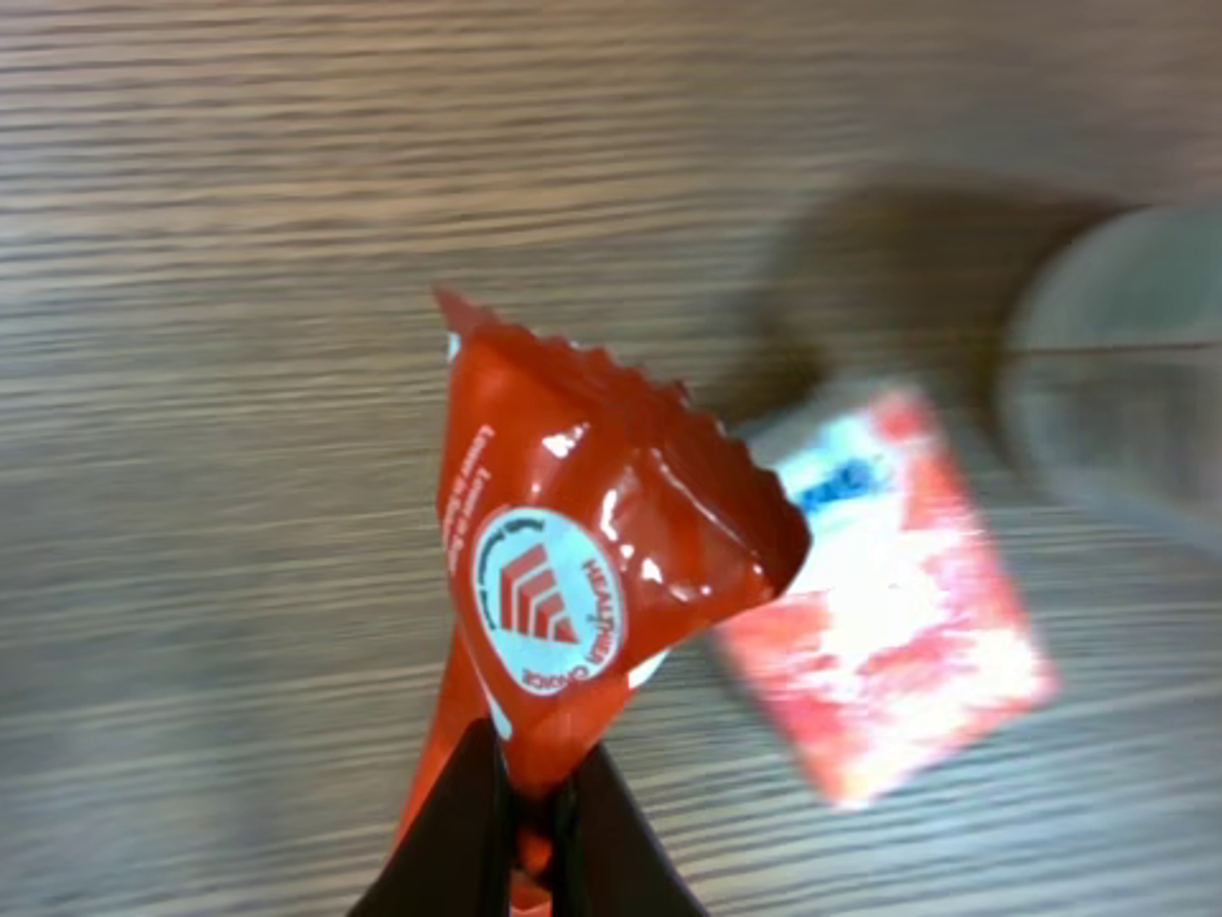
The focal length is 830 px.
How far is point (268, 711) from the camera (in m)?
0.168
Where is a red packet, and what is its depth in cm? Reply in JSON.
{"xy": [889, 661], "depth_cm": 15.7}
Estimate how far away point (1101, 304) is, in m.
0.154
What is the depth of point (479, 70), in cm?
15.2
